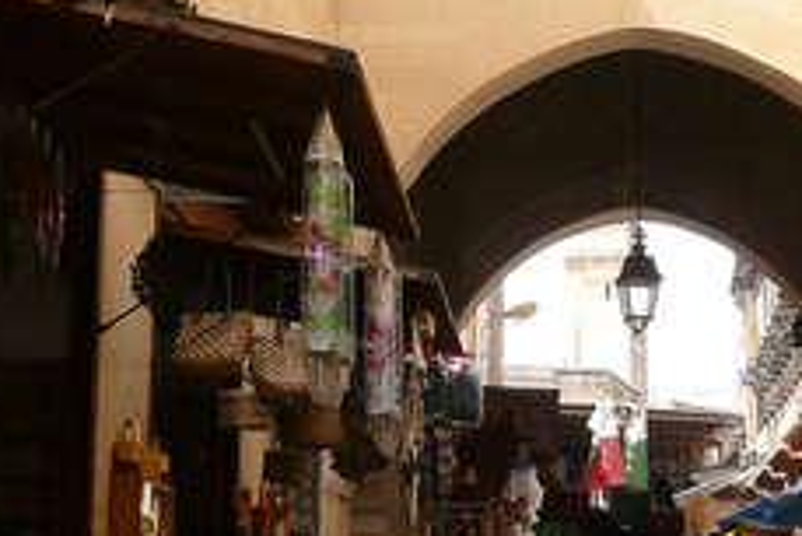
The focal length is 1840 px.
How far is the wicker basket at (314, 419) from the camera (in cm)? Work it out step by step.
Edges: (278, 423), (343, 423)
Actual size ≈ 29.1 cm
Apparent size = 343 − 278 = 65 px
Depth = focal length × actual size ÷ apparent size = 1840 × 29.1 ÷ 65 = 823.8 cm
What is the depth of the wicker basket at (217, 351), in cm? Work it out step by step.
Edges: (173, 346), (249, 346)
Actual size ≈ 29.0 cm
Apparent size = 249 − 173 = 76 px
Depth = focal length × actual size ÷ apparent size = 1840 × 29.0 ÷ 76 = 702.1 cm
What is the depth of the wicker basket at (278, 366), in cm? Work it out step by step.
Edges: (280, 326), (279, 409)
Actual size ≈ 31.6 cm
Apparent size = √((280 − 279)² + (409 − 326)²) = 83 px
Depth = focal length × actual size ÷ apparent size = 1840 × 31.6 ÷ 83 = 700.5 cm
